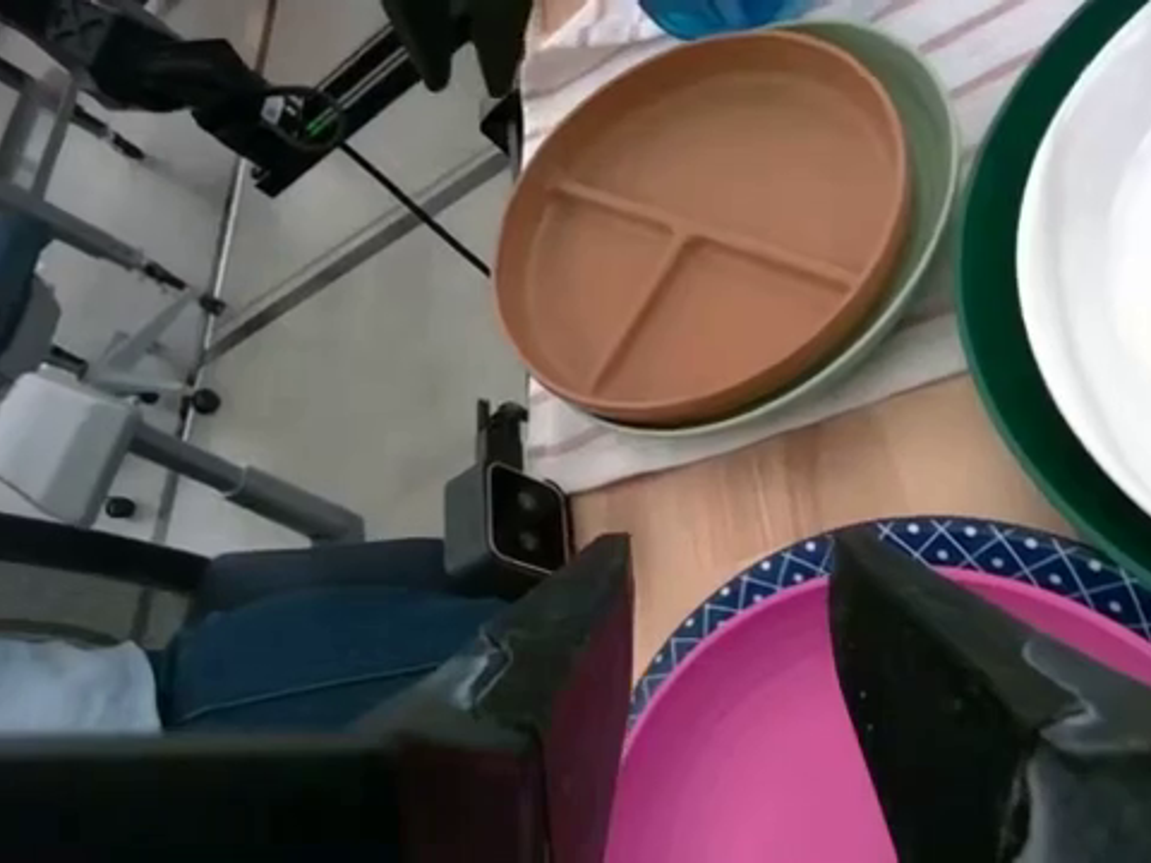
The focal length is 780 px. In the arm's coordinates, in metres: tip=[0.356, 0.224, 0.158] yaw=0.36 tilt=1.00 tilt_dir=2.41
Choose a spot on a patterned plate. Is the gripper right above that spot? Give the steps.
Patterned plate: at (794, 576)
Spot straight below the gripper: (1004, 692)
Offset right in the image ≈ -0.056 m
Offset up in the image ≈ 0.040 m
Image right, in the arm's axes = (cos(yaw), sin(yaw)) = (cos(0.36), sin(0.36)) = (0.936, 0.352)
Image up, in the arm's axes = (-sin(yaw), cos(yaw)) = (-0.352, 0.936)
Move = offset right * image right + offset up * image up = -0.056 * (0.936, 0.352) + 0.040 * (-0.352, 0.936) = (-0.066, 0.018) m
New position = tip + move = (0.356, 0.224) + (-0.066, 0.018) = (0.290, 0.242) m
Length of the move = sqrt((-0.066)^2 + 0.018^2) = 0.068 m
Lined up (within 0.02 m)? 0.068 >= 0.02, so no
